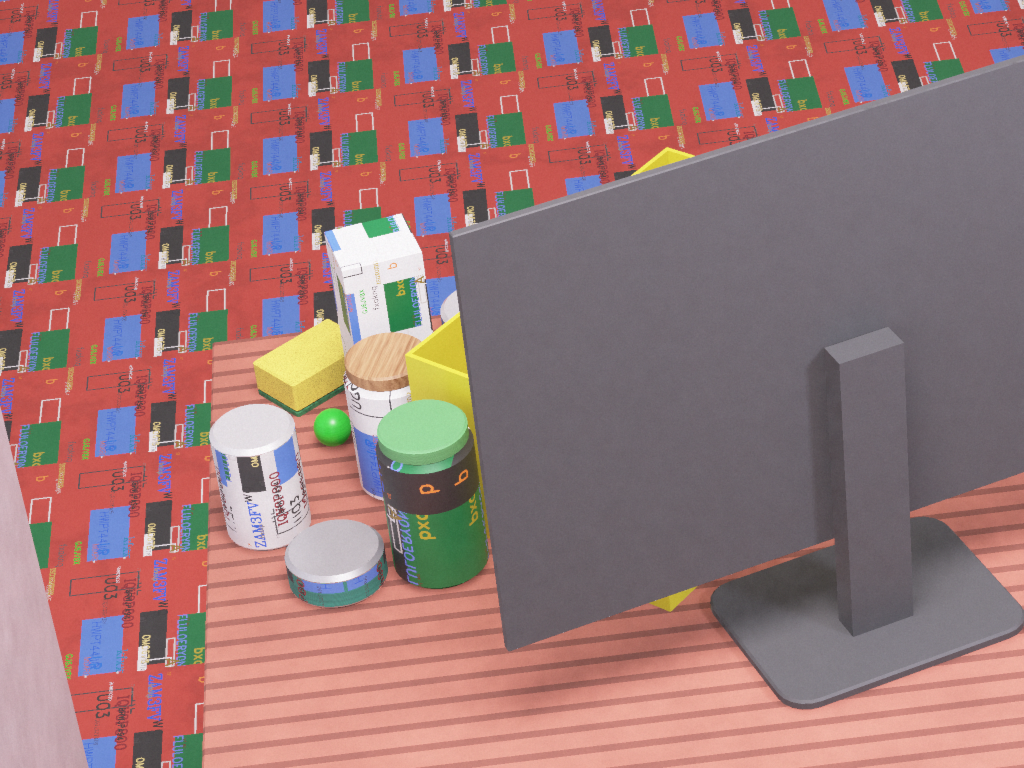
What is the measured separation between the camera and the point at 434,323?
2934 mm

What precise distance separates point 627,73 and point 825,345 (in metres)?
2.585

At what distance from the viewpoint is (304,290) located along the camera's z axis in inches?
176.12

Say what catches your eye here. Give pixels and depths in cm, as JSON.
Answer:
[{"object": "sponge", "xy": [303, 370], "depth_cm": 282.5}, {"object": "ball", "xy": [332, 427], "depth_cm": 276.5}]

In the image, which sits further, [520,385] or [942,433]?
[942,433]

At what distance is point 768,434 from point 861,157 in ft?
0.781

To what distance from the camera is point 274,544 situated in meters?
2.664

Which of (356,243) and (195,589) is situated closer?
(356,243)

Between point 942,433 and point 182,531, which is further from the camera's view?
point 182,531

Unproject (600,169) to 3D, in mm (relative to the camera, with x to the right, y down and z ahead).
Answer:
(134, -325, 4663)

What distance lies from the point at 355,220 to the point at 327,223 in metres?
0.042

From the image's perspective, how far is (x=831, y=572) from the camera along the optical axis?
2.554 meters

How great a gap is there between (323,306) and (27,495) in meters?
0.550

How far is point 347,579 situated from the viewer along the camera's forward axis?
2578mm

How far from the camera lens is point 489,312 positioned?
2211 millimetres

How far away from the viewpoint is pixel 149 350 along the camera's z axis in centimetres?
438.7

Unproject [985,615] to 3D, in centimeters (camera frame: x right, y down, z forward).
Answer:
(38.3, 18.7, 248.9)

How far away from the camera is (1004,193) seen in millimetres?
2342
